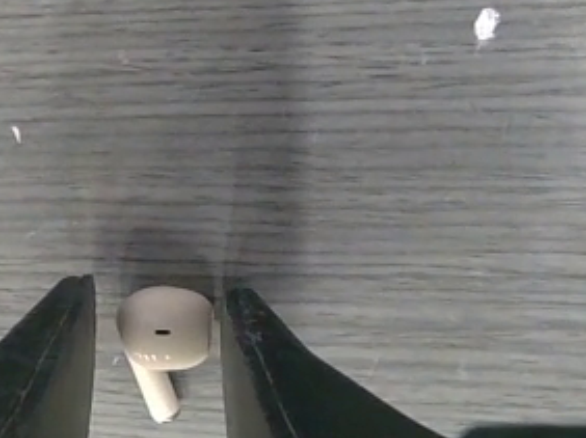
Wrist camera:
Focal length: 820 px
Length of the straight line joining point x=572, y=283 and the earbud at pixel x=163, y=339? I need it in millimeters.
~70 millimeters.
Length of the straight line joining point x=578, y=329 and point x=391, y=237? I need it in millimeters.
~36 millimeters.
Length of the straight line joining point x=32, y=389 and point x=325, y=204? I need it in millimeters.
~65 millimeters.
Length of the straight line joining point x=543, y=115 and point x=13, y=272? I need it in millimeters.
~98 millimeters.
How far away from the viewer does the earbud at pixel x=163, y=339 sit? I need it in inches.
~5.6 inches.
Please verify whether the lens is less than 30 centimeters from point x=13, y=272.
Yes.
